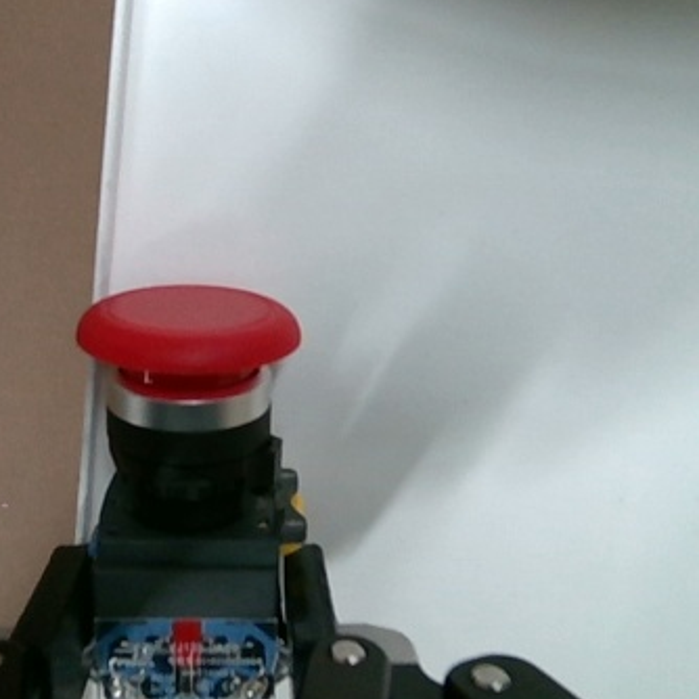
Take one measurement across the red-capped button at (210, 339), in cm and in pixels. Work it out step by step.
Real size ≈ 4.1 cm
Opposite edges: (78, 339), (300, 339)
Apparent size = 300 - 78 = 222 px
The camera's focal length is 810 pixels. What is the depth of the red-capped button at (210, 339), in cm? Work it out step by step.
Distance = focal length * real size / apparent size = 810 * 4.1 / 222 = 15.0 cm
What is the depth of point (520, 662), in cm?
11.0
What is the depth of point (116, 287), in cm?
20.9
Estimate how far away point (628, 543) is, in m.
0.230
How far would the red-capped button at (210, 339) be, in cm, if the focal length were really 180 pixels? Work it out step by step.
Distance = focal length * real size / apparent size = 180 * 4.1 / 222 = 3.3 cm
